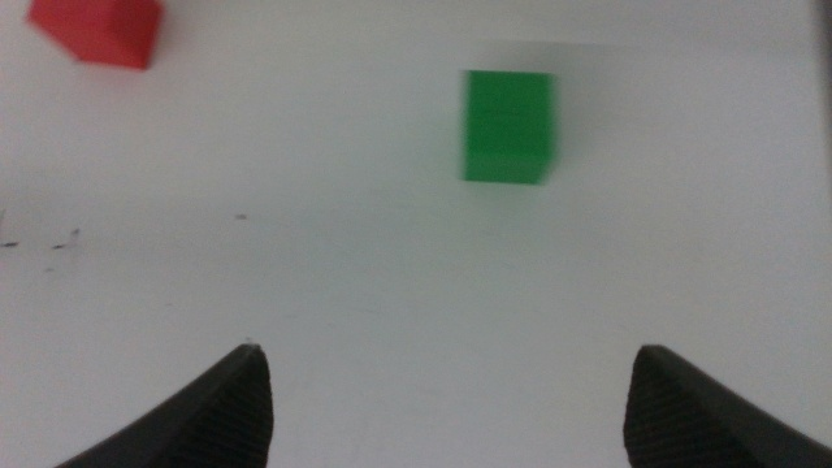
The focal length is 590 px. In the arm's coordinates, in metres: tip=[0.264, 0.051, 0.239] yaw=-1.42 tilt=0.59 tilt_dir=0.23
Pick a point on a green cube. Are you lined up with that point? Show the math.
Green cube: at (510, 118)
Spot straight below the gripper: (448, 378)
Offset right in the picture ≈ 0.035 m
Offset up in the picture ≈ 0.140 m
Picture right, in the arm's axes = (cos(yaw), sin(yaw)) = (cos(-1.42), sin(-1.42)) = (0.150, -0.989)
Picture up, in the arm's axes = (-sin(yaw), cos(yaw)) = (0.989, 0.150)
Move = offset right × picture right + offset up × picture up = 0.035 × (0.150, -0.989) + 0.140 × (0.989, 0.150) = (0.144, -0.014) m
New position = tip + move = (0.264, 0.051) + (0.144, -0.014) = (0.408, 0.037) m
Distance to move = √(0.144² + (-0.014)²) = 0.145 m
Lined up (within 0.02 m)? 0.145 ≥ 0.02, so no
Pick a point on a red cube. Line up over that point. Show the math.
Red cube: at (105, 30)
Spot straight below the gripper: (448, 378)
Offset right in the picture ≈ -0.200 m
Offset up in the picture ≈ 0.197 m
Picture right, in the arm's axes = (cos(yaw), sin(yaw)) = (cos(-1.42), sin(-1.42)) = (0.150, -0.989)
Picture up, in the arm's axes = (-sin(yaw), cos(yaw)) = (0.989, 0.150)
Move = offset right × picture right + offset up × picture up = -0.200 × (0.150, -0.989) + 0.197 × (0.989, 0.150) = (0.165, 0.227) m
New position = tip + move = (0.264, 0.051) + (0.165, 0.227) = (0.429, 0.278) m
Distance to move = √(0.165² + 0.227²) = 0.281 m
Lined up before the move (within 0.02 m)? 0.281 ≥ 0.02, so no
